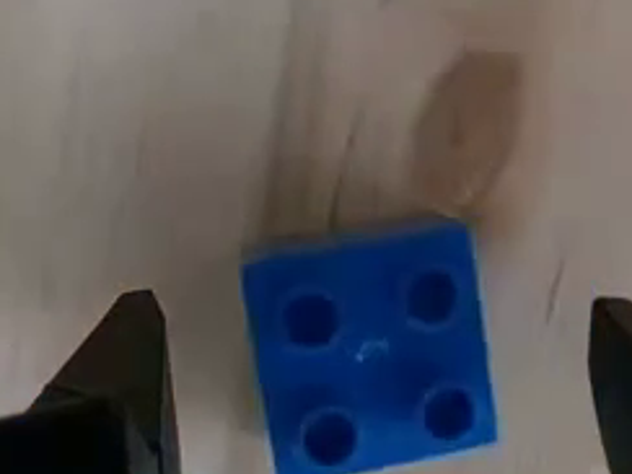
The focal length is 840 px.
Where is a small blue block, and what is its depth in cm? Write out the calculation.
Pixel: (363, 301)
Edges: (257, 374), (483, 330)
Size in the image = √((483 − 257)² + (374 − 330)²) = 230 px
True size ≈ 3.1 cm
Depth = focal length × true size / size in the image = 840 × 3.1 / 230 = 11.3 cm
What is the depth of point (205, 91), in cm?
12.7
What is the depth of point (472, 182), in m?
0.14
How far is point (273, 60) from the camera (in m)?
0.13
